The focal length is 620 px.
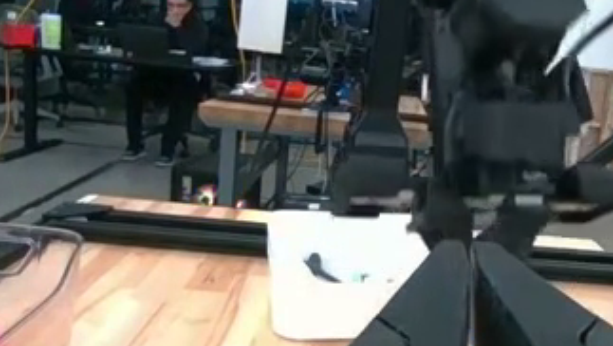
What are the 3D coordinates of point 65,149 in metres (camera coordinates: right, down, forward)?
(-1.548, -0.160, 4.350)

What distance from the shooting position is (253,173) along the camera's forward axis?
231.6 cm

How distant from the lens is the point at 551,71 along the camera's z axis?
353mm

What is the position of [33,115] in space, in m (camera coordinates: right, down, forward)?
(-1.563, -0.342, 3.890)

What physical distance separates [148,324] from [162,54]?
3.339 m

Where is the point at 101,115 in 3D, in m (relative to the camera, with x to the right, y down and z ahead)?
(-1.324, -0.386, 4.341)

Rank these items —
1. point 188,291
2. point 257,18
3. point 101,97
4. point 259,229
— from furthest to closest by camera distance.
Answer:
point 101,97, point 257,18, point 259,229, point 188,291

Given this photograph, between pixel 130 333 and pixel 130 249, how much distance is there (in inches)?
8.11

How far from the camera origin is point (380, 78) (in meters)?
0.666

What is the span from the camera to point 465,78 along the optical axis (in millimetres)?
367

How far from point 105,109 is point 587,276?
399.1 cm

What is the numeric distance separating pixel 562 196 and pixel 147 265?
0.485 metres

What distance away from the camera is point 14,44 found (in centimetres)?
379.2

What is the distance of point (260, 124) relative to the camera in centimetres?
200.7

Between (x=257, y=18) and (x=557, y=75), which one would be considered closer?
(x=557, y=75)

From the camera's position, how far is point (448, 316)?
0.240 ft

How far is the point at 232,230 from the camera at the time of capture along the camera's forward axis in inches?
31.77

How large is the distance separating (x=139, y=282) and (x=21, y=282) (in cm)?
11.5

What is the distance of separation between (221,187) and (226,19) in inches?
86.53

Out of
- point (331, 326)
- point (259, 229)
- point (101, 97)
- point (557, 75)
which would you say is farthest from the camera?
point (101, 97)

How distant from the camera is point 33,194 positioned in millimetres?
3418

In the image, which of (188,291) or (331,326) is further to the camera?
(188,291)

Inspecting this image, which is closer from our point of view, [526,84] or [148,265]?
[526,84]
